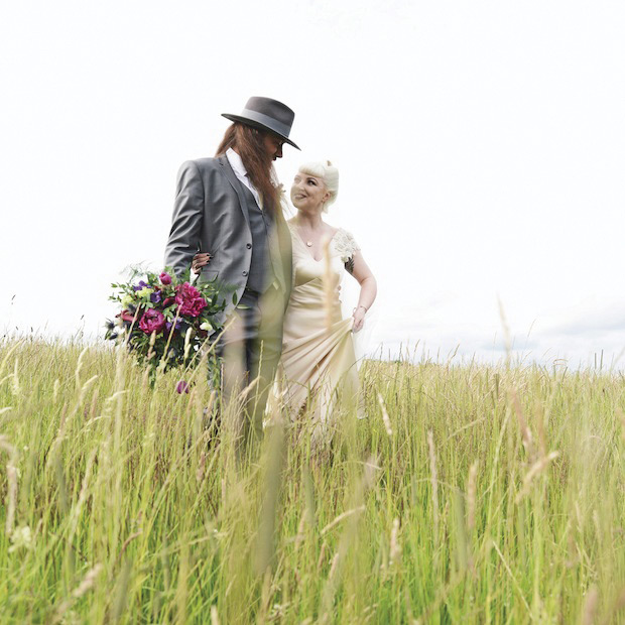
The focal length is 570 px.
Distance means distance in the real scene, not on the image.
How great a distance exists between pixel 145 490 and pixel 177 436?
22.4 inches

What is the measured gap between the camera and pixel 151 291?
9.08 ft

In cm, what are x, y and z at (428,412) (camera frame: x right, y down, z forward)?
(68, 58, 332)

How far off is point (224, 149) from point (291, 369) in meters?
1.47

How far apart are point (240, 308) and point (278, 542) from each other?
180 centimetres

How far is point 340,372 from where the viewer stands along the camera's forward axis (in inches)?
146

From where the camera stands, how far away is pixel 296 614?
52.4 inches

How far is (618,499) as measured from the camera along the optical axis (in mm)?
2188

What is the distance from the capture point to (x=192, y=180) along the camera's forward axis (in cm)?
325

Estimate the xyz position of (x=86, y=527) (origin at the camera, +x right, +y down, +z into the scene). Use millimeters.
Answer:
(-683, 650, 1725)

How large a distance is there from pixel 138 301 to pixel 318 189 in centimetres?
169

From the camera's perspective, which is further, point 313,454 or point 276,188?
point 276,188

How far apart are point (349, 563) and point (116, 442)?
56cm

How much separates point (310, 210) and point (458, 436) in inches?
76.4

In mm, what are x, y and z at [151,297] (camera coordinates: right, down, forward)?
(-777, -71, 2760)

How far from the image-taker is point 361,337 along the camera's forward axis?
4.09 metres

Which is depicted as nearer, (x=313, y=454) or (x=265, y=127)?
(x=313, y=454)

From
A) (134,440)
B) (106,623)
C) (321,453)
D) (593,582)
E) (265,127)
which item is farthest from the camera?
(265,127)

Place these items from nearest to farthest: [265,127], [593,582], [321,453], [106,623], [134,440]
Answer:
[106,623] < [593,582] < [134,440] < [321,453] < [265,127]

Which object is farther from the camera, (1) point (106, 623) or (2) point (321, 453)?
(2) point (321, 453)

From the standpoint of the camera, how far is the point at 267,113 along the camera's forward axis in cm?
350

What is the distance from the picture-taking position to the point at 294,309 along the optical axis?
3803 millimetres

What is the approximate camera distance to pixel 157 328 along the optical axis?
8.87 ft
